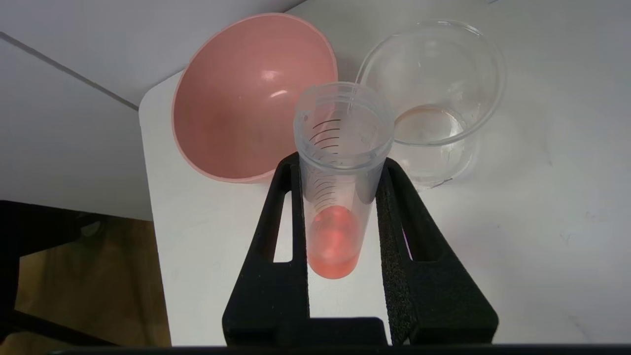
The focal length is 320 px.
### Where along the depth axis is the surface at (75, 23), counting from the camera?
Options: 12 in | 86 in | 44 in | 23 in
12 in

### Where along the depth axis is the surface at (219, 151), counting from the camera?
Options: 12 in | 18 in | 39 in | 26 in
12 in

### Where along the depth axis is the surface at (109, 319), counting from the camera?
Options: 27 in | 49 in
49 in

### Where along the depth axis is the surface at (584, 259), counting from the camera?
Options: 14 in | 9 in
9 in

